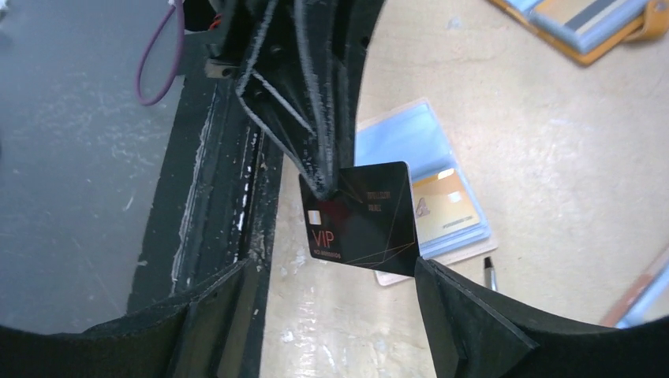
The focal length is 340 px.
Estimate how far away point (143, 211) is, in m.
0.371
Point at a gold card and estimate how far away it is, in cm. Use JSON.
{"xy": [446, 209], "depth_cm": 28.7}
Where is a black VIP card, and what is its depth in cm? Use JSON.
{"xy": [363, 225], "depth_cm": 17.6}
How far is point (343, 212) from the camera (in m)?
0.184
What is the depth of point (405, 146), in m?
0.318
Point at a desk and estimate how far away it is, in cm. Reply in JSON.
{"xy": [552, 157], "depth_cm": 29.4}
